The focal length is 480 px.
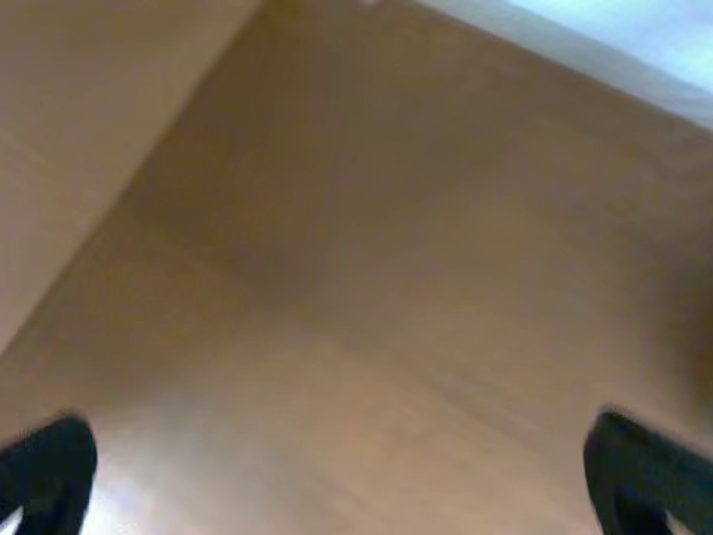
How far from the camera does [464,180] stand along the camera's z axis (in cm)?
51.9

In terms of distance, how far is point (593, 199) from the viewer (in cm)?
51.1

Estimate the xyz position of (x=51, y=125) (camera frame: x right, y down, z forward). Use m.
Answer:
(-0.258, -0.120, 0.401)

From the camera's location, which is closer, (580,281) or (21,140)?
(21,140)

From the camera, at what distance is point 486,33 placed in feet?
1.86

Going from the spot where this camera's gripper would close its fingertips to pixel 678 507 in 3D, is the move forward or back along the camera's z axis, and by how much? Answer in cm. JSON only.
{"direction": "back", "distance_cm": 2.5}

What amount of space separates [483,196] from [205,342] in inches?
12.69

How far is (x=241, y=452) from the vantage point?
1.459 feet

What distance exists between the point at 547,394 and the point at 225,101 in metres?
0.46

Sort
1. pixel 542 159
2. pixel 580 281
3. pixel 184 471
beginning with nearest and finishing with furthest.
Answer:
1. pixel 184 471
2. pixel 580 281
3. pixel 542 159

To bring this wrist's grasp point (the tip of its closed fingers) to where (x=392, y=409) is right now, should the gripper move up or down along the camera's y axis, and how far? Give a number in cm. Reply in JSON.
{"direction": "down", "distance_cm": 10.0}

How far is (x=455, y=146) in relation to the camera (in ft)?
1.74

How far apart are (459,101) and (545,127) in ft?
0.33

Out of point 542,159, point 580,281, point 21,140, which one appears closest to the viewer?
point 21,140

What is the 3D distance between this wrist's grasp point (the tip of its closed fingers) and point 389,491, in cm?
38.0

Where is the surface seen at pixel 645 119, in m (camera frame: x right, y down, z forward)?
(0.321, -0.164, 0.537)

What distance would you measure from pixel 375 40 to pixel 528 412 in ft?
1.46

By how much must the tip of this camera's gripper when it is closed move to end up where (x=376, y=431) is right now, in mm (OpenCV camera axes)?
(21, 119, 354)

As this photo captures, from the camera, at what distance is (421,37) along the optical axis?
57.2 cm

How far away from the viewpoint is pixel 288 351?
0.47 m

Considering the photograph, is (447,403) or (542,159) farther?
(542,159)

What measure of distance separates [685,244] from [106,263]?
1.968 ft

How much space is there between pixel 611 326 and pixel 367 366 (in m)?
0.24

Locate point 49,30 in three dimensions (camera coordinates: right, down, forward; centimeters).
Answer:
(-23.4, -18.1, 36.2)

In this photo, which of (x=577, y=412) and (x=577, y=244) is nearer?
(x=577, y=412)

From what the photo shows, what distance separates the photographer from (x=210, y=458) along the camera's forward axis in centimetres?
44.3

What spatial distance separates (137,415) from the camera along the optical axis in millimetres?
455
